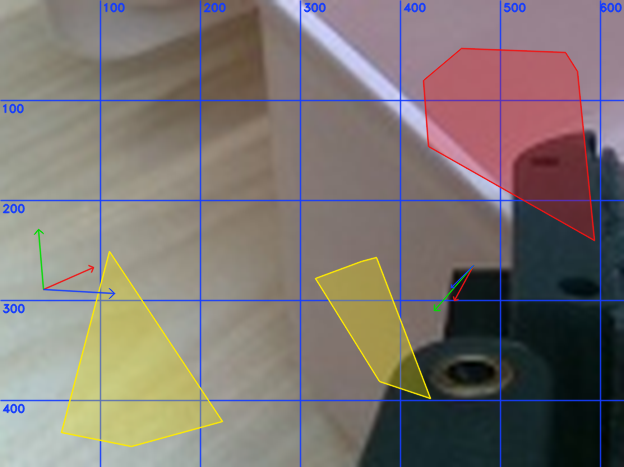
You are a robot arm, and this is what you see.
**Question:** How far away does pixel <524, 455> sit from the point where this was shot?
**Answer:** 6.4 cm

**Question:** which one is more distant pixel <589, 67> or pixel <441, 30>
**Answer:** Pixel <589, 67>

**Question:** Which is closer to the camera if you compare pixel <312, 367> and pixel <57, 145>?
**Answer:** Pixel <312, 367>

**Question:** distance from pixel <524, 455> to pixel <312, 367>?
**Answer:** 16.1 cm

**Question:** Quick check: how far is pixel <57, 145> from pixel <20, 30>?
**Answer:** 4.7 cm

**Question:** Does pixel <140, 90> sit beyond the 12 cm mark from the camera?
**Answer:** Yes

